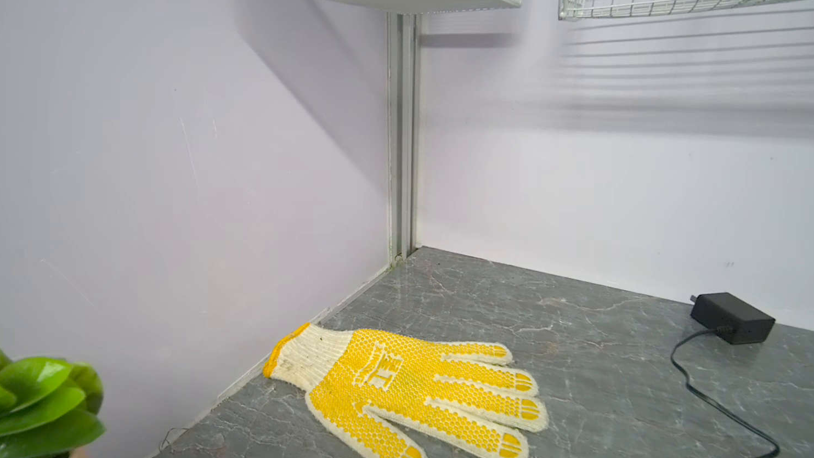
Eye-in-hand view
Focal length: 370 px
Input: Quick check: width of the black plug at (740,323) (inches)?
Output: About 1.6 in
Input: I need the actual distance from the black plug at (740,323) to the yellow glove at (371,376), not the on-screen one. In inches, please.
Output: About 13.6 in
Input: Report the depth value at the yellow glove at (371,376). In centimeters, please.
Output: About 32.2 cm
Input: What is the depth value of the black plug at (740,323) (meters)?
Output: About 0.343 m
